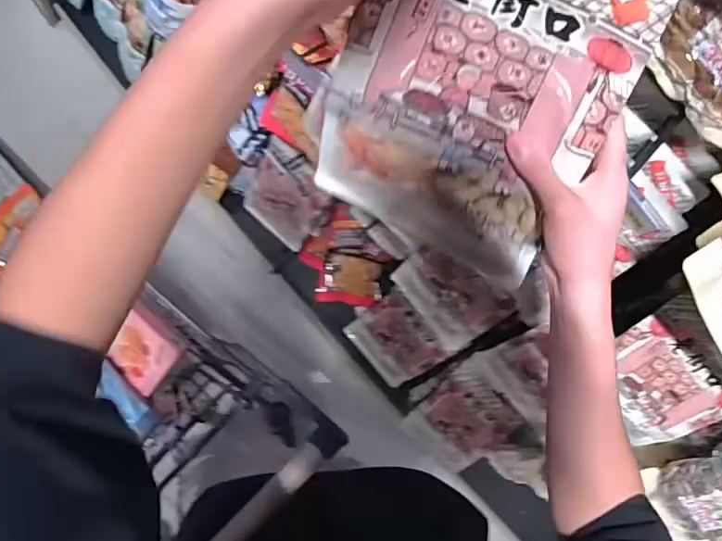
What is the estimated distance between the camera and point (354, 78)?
36.5 centimetres

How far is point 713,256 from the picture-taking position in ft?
1.195

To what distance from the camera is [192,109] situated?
0.214m

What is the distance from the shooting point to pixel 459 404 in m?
1.067

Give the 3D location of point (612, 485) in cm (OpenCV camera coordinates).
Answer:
(19.1, 16.3, 38.2)

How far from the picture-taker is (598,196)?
0.338 metres

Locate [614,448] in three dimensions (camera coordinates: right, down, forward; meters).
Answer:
(0.189, 0.133, 0.382)

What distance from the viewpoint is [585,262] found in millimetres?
347

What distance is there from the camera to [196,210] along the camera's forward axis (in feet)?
4.610

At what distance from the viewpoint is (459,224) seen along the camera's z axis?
0.399m

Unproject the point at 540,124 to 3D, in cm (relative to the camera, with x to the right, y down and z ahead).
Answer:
(11.0, -9.1, 33.1)

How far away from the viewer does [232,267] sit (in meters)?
1.435
